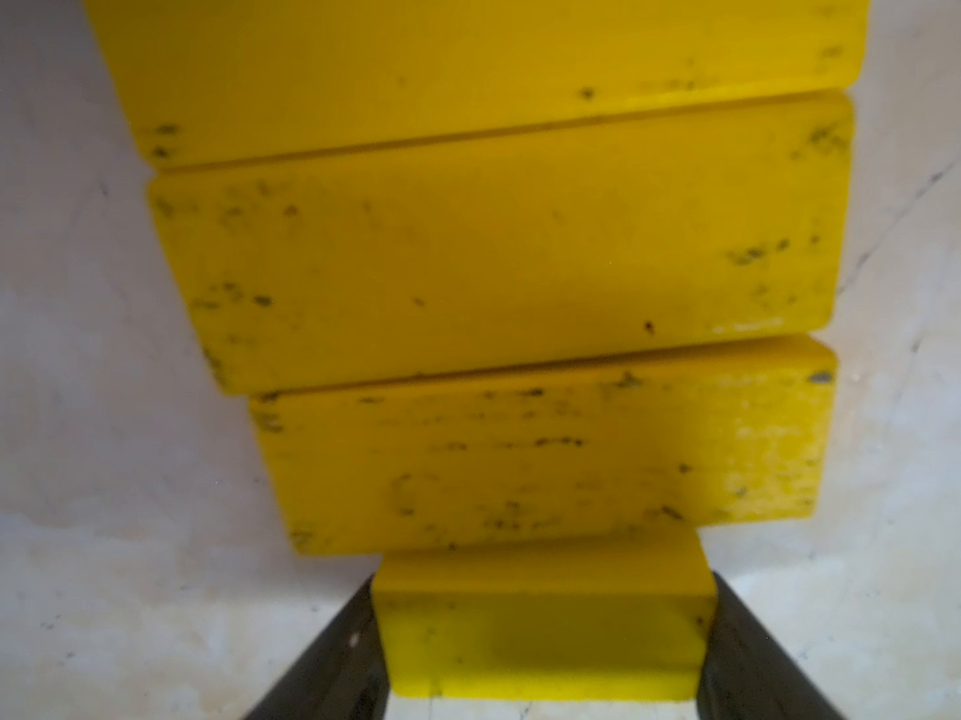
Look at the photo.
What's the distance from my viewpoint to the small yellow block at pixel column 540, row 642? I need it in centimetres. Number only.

8.2

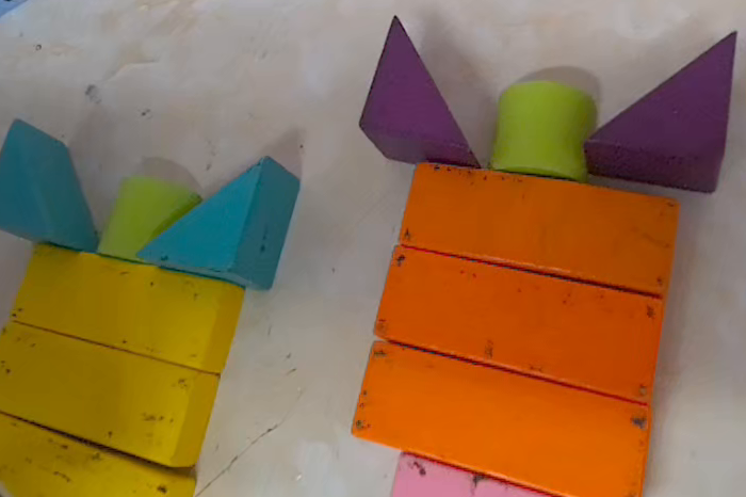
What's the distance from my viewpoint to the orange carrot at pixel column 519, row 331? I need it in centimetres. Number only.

22.4

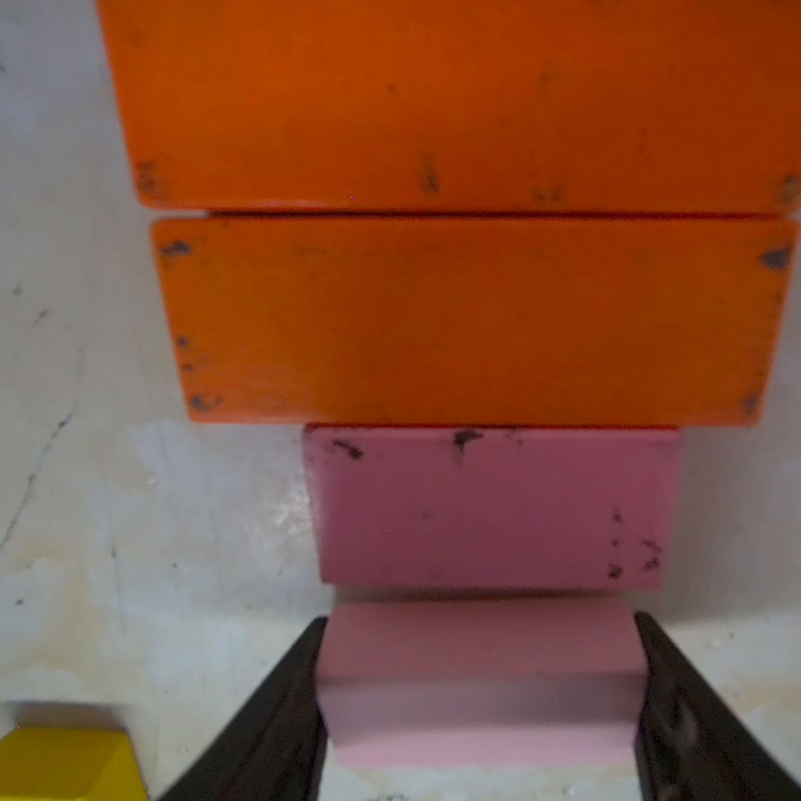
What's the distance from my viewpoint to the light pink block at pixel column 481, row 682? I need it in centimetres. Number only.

8.1

